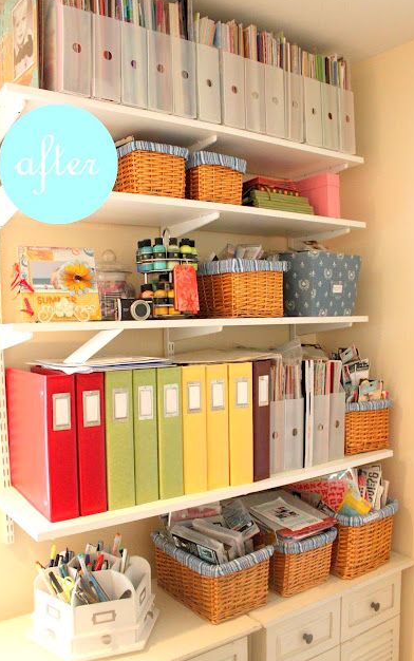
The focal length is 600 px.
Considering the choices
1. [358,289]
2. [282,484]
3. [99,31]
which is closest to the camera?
[99,31]

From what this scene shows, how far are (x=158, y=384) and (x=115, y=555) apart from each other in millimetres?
497

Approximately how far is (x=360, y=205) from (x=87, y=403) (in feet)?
4.38

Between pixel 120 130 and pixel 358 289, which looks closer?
pixel 120 130

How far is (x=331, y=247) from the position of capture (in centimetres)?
237

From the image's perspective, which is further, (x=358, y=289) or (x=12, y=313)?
(x=358, y=289)

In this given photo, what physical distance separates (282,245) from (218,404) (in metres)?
0.85

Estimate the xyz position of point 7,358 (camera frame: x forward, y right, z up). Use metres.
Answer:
(1.69, -0.56, -0.08)

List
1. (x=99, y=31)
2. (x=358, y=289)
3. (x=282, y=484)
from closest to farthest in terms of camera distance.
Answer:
1. (x=99, y=31)
2. (x=282, y=484)
3. (x=358, y=289)

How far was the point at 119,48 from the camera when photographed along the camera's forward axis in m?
1.54

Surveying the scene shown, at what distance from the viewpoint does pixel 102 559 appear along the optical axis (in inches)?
63.2

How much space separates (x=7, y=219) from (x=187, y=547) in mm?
1049

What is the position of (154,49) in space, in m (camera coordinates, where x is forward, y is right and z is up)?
(1.60, -0.14, 0.75)

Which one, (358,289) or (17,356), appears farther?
(358,289)

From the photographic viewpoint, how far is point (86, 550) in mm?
1653

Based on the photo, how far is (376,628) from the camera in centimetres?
198

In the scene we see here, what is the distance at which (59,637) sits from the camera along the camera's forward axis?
4.83ft

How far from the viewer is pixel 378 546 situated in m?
2.01

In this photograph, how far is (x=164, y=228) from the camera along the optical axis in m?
1.94

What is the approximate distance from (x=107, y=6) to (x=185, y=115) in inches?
12.9

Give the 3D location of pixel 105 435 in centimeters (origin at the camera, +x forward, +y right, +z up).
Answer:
(151, -26, -27)

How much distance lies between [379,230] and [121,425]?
1.23m

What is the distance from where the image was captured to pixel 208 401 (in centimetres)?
168
